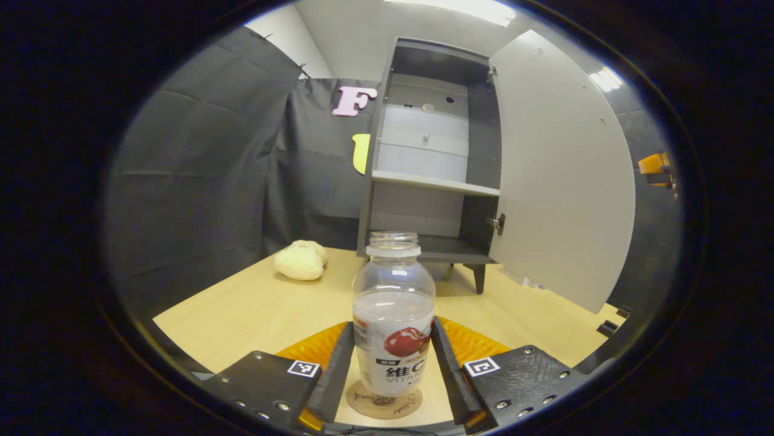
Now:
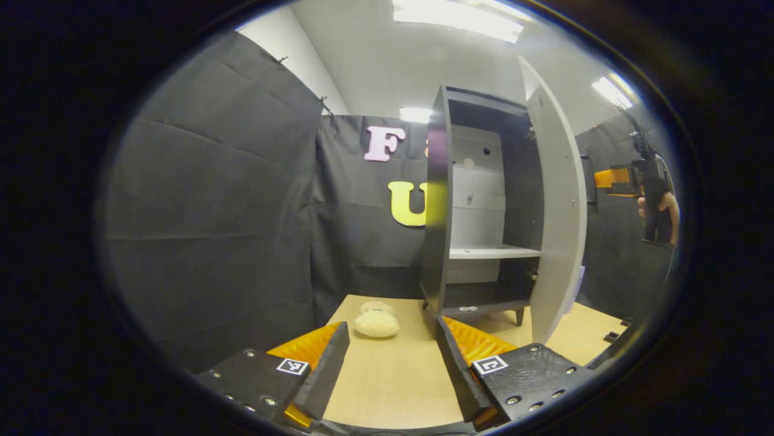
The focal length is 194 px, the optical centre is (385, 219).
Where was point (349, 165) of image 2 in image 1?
[316, 119]
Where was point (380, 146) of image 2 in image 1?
[350, 103]
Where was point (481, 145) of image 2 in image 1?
[444, 94]
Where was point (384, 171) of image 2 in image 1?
[351, 125]
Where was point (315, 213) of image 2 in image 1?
[275, 160]
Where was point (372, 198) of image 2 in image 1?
[334, 149]
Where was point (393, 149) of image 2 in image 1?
[362, 105]
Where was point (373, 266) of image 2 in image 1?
[327, 216]
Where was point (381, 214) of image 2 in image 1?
[341, 163]
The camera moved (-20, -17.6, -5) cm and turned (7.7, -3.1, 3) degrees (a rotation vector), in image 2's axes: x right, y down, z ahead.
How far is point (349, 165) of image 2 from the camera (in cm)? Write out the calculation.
Same point in image 1: (316, 119)
Lens distortion: too large to triangulate
Depth ≈ 127.6 cm
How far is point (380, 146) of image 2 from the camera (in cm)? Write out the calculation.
Same point in image 1: (350, 103)
Lens distortion: too large to triangulate
Depth ≈ 138.2 cm
